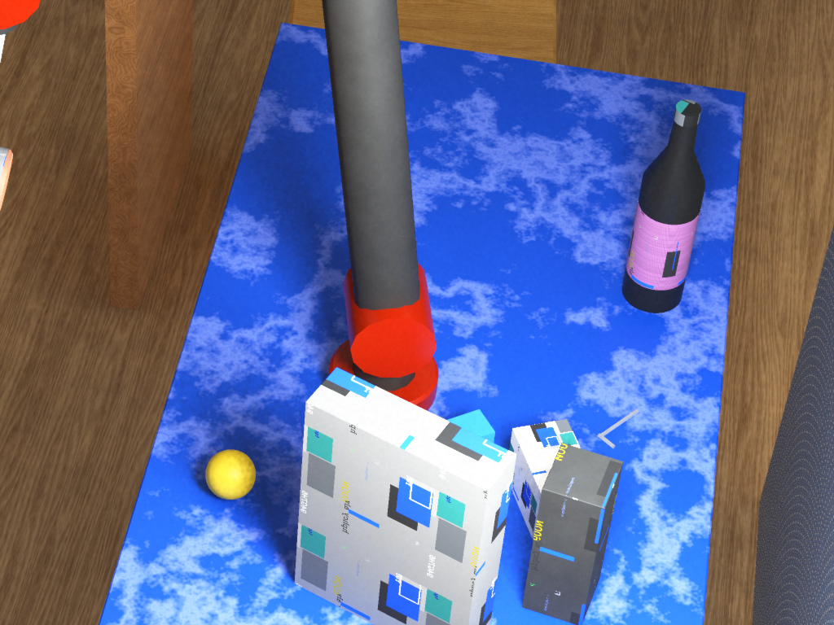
(1) Which is nearer to us in this shot, the hex key at column 613, row 427 or the point at column 741, row 268?
Solution: the hex key at column 613, row 427
(2) Which is nearest the camera out of the box at column 398, row 509 and the point at column 672, row 269?
Solution: The box at column 398, row 509 is the nearer one.
(3) What's the camera depth reading for the ball at column 230, row 474?
Solution: 272 cm or so.
(4) Where along the depth axis is the point at column 376, row 416, counting from the camera?
Solution: Somewhere near 246 cm.
